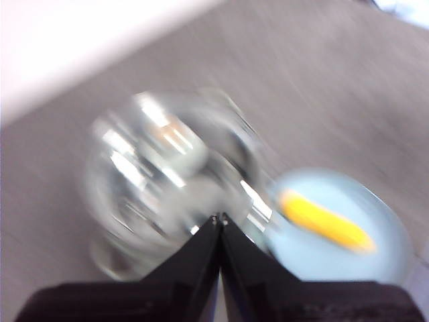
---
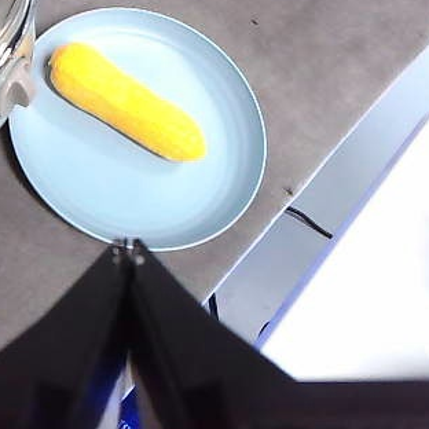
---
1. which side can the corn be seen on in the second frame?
Left.
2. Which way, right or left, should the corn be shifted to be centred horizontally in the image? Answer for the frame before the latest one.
Left.
